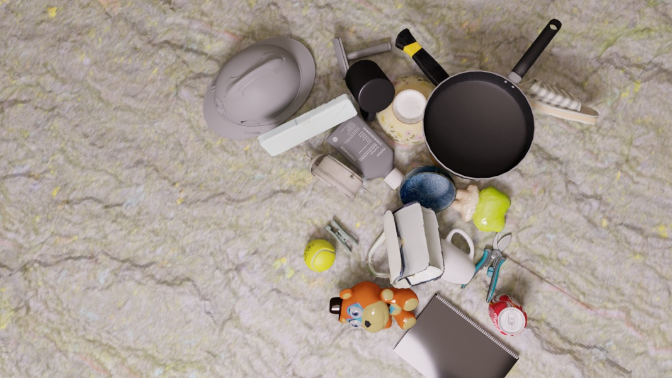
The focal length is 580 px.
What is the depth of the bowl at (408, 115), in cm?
118.5
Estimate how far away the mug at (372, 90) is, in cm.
117.7
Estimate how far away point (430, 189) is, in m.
1.14
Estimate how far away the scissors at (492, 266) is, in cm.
117.5
